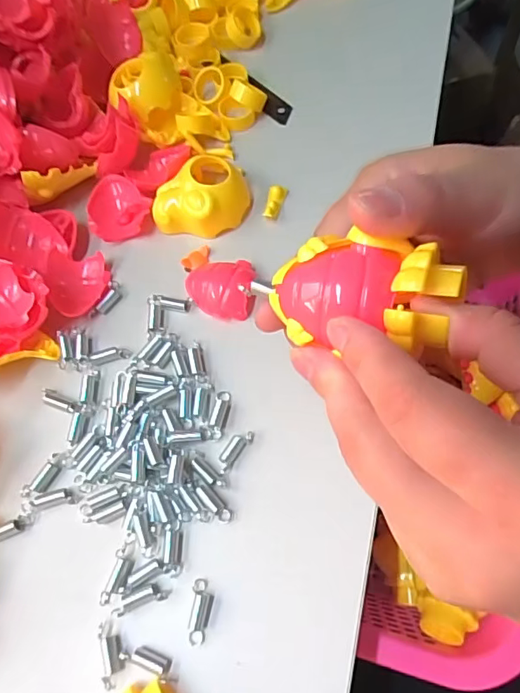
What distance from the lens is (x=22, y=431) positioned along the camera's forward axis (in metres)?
0.28

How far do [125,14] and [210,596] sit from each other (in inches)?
15.73

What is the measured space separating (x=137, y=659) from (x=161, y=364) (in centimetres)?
14.8

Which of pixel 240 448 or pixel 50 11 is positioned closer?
pixel 240 448

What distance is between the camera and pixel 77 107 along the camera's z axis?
0.34 meters

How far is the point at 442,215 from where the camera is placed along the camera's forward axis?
0.17 meters

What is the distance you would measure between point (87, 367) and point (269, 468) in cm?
12.1

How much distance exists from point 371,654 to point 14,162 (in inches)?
14.09

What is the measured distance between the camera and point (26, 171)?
1.008 feet

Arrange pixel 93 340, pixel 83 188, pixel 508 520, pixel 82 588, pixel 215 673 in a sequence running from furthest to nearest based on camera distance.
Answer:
pixel 83 188 > pixel 93 340 > pixel 82 588 > pixel 215 673 > pixel 508 520

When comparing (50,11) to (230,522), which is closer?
(230,522)

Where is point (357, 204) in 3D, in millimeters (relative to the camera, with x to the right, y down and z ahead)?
(32, -46, 164)

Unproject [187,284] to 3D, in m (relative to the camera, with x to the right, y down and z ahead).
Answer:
(-0.045, -0.038, 0.309)

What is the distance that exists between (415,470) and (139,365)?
19.0 centimetres

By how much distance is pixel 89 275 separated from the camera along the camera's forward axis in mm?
313

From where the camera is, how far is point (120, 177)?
0.33 meters

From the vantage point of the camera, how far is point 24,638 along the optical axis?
22.8cm

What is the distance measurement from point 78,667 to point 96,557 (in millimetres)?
48

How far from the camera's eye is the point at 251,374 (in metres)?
0.28

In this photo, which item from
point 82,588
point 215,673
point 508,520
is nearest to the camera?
point 508,520

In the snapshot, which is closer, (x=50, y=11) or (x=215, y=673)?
(x=215, y=673)

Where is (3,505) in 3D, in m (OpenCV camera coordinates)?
(-0.134, 0.084, 0.255)

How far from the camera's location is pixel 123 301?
30.8cm
